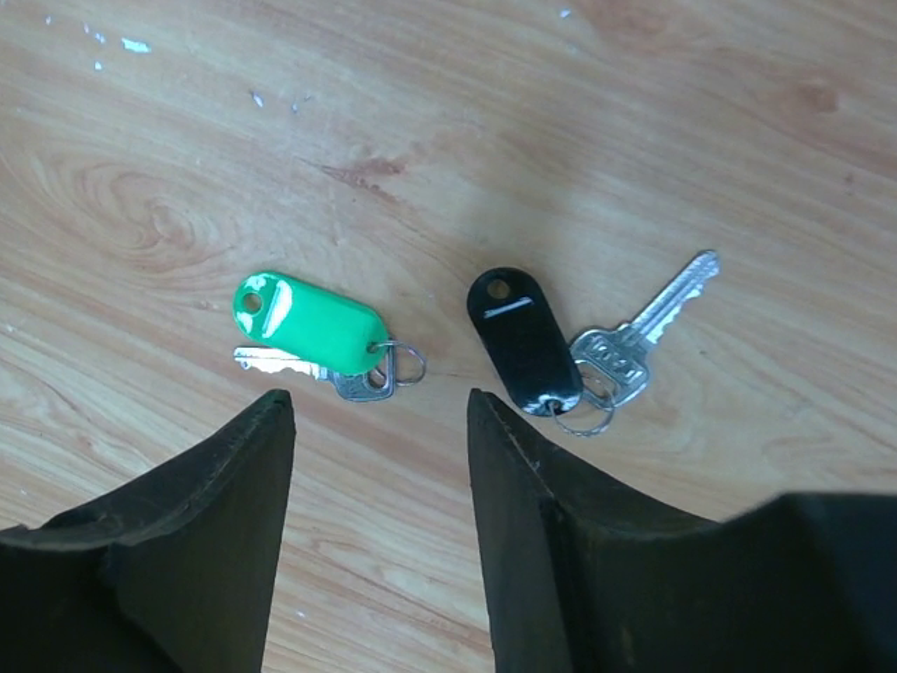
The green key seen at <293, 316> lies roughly 1.7 in from the fingertips.
